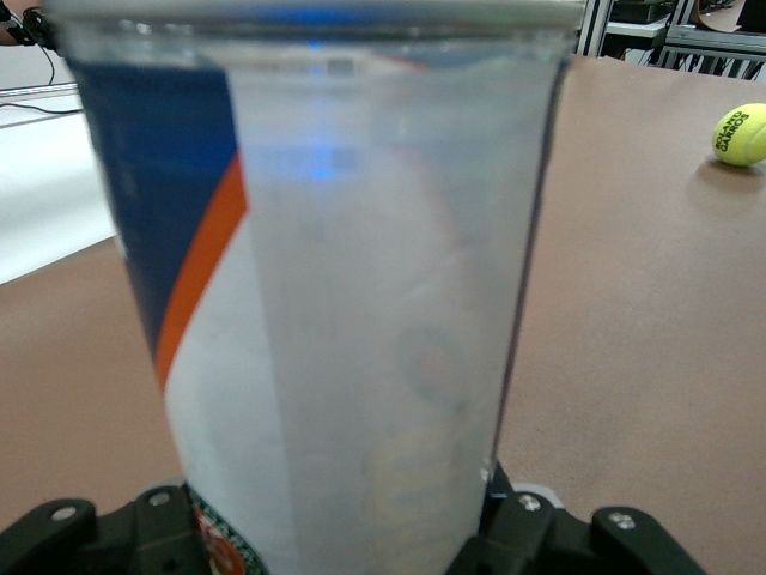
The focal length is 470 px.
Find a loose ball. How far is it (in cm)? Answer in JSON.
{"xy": [740, 134], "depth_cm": 51.1}
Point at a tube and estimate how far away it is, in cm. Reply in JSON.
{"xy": [347, 300], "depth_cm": 7.3}
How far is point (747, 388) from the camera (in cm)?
27.7
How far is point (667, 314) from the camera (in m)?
0.33
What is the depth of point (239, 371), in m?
0.08
